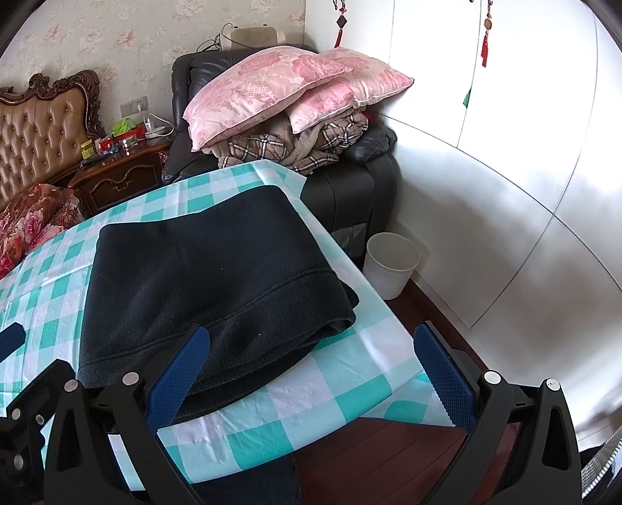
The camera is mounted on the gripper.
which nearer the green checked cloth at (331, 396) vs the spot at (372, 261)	The green checked cloth at (331, 396)
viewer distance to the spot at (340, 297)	0.207 m
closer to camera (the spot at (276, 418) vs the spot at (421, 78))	The spot at (276, 418)
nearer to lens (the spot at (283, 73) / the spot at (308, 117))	The spot at (283, 73)
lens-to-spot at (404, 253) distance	1.038 m
